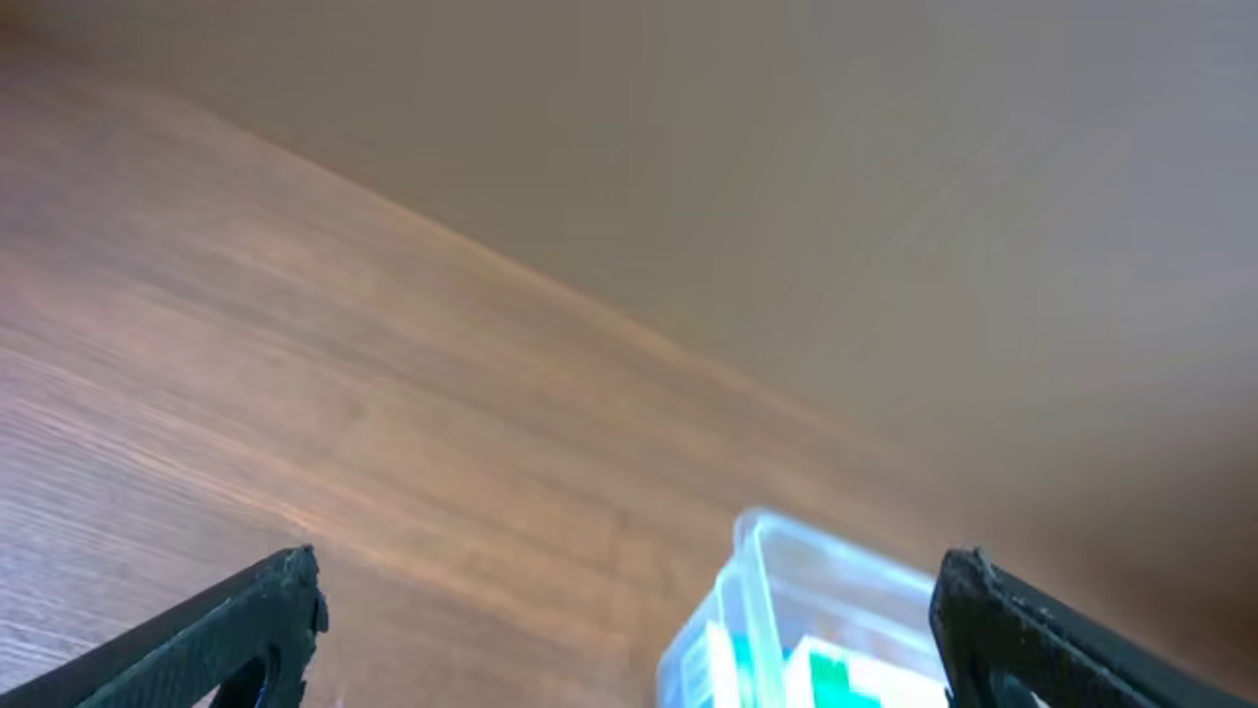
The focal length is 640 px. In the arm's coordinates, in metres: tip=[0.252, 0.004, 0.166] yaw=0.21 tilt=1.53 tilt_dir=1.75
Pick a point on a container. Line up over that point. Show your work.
Container: pixel (806, 632)
Going straight down, the gripper lands: below the image
Gap right in the image ≈ 0.165 m
Gap up in the image ≈ 0.137 m
Image right, in the arm's axes = (cos(yaw), sin(yaw)) = (cos(0.21), sin(0.21)) = (0.978, 0.208)
Image up, in the arm's axes = (-sin(yaw), cos(yaw)) = (-0.208, 0.978)
Move = gap right · image right + gap up · image up = 0.165 · (0.978, 0.208) + 0.137 · (-0.208, 0.978) = (0.133, 0.168) m
Target = tip + move = (0.252, 0.004) + (0.133, 0.168) = (0.385, 0.172) m
Length of the move = √(0.133² + 0.168²) = 0.214 m
Already lined up (within 0.02 m)? 0.214 ≥ 0.02, so no
